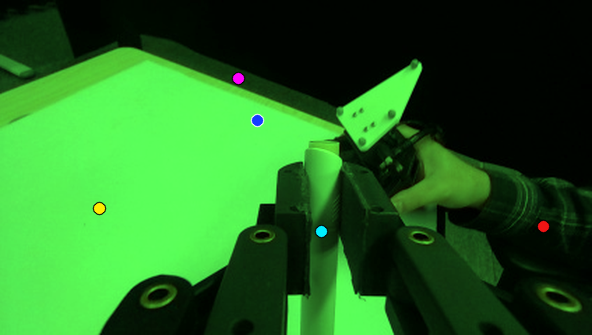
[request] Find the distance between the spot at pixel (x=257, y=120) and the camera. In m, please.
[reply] 0.446 metres.
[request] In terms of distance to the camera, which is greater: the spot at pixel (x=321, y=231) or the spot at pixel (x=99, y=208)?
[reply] The spot at pixel (x=99, y=208).
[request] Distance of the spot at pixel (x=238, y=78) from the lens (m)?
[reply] 1.557 metres.
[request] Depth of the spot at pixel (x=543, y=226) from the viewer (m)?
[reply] 0.305 metres.
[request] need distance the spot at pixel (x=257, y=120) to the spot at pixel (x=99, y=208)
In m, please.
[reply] 0.230 metres.
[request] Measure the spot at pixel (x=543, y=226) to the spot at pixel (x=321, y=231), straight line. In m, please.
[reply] 0.320 metres.
